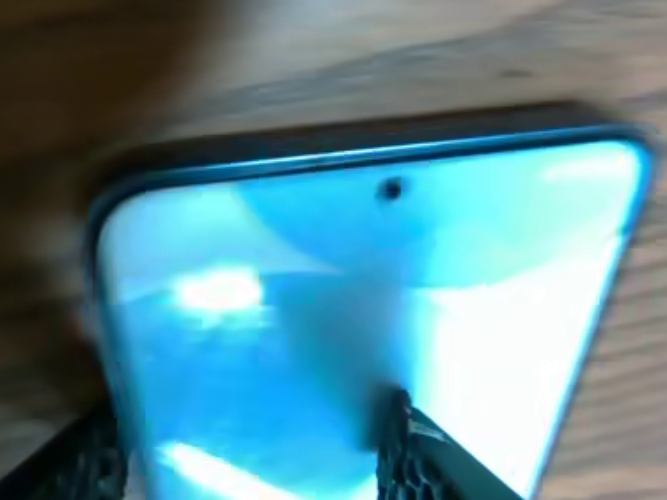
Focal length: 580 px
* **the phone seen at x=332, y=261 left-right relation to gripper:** Right
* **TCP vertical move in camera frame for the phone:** Up
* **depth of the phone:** 81 millimeters
